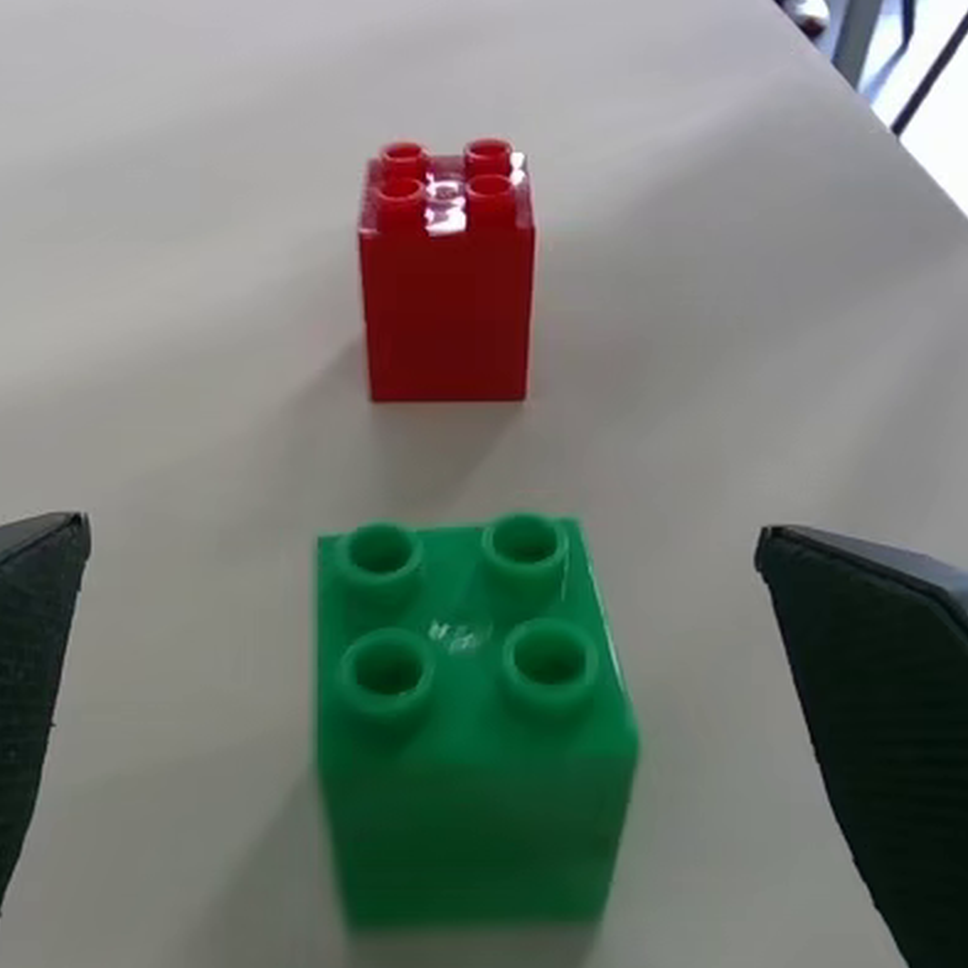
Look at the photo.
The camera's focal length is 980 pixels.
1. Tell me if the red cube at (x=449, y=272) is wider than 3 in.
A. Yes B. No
B. No
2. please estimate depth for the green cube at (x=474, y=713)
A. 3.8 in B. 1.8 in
A. 3.8 in
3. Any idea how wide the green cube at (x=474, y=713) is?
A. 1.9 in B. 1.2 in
B. 1.2 in
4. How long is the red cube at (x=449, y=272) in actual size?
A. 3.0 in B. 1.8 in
B. 1.8 in
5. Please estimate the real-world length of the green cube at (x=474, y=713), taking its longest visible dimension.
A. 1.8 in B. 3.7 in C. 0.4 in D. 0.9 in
A. 1.8 in
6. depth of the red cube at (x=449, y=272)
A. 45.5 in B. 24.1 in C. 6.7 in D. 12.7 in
C. 6.7 in
